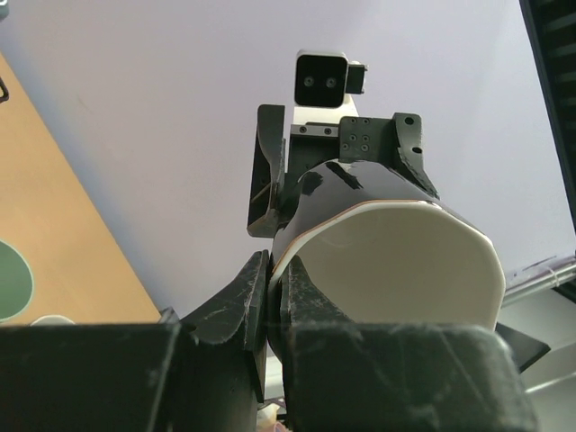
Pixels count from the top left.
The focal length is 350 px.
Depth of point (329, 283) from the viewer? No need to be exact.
7 in
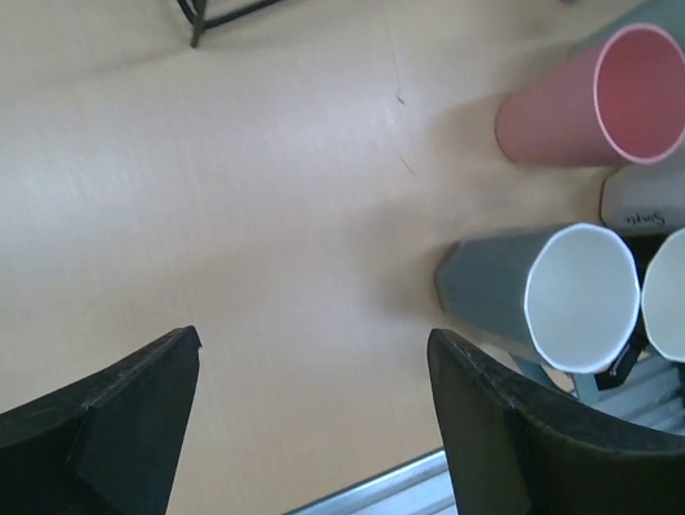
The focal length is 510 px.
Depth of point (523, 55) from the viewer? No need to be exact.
15 in
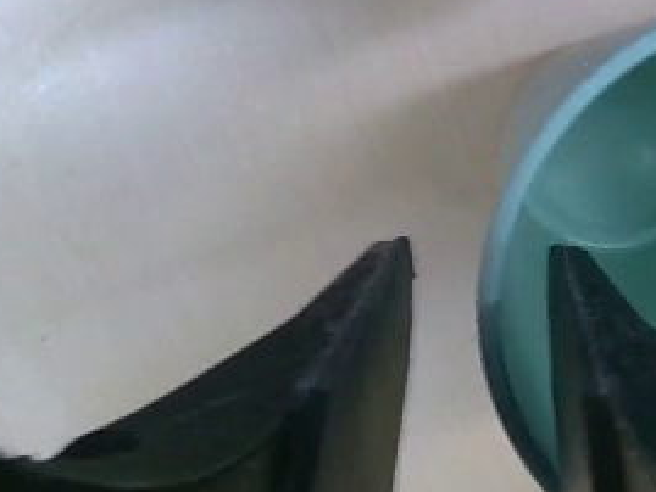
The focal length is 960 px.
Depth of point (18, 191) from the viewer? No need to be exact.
10 in
